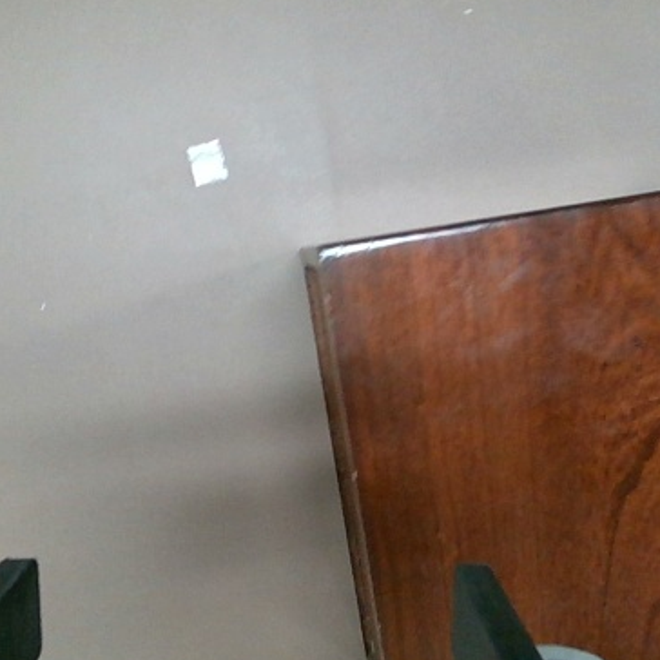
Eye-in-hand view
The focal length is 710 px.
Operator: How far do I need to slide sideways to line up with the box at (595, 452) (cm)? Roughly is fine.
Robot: right: 16 centimetres
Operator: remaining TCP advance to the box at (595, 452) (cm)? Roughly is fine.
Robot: 18 centimetres
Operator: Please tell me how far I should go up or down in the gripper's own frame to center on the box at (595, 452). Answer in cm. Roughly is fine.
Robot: down: 2 centimetres
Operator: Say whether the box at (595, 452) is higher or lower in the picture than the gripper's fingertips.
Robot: higher
